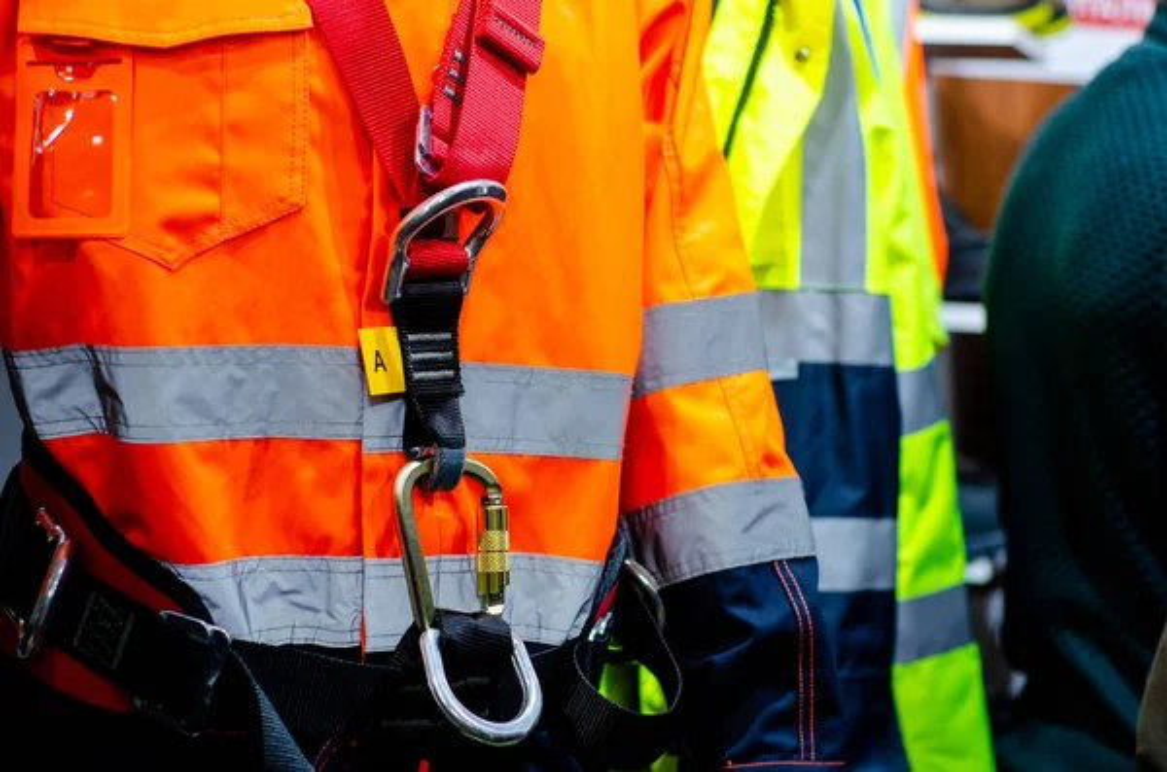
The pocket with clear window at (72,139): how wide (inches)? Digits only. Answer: 2.8
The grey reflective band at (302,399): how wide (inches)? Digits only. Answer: 2.2
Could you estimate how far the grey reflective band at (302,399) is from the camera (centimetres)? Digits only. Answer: 138.7
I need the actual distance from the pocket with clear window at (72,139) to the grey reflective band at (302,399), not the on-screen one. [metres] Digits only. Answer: 0.220
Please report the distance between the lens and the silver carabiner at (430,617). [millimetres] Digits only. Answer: 1376
